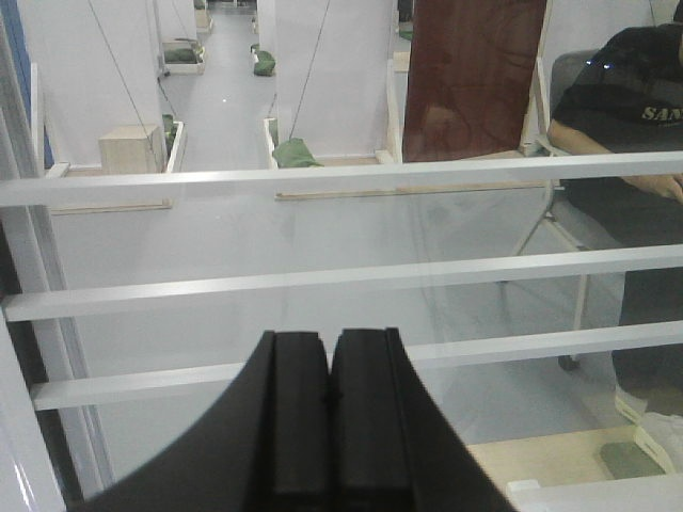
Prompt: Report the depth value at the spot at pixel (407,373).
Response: Roughly 9.9 cm.

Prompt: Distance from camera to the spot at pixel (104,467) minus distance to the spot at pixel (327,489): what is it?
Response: Roughly 33.1 cm.

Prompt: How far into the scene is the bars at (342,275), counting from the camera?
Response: Roughly 37.1 cm.

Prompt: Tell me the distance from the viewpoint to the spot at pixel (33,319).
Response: Roughly 31.2 cm.

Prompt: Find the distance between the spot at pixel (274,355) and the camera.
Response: Roughly 10.3 cm.

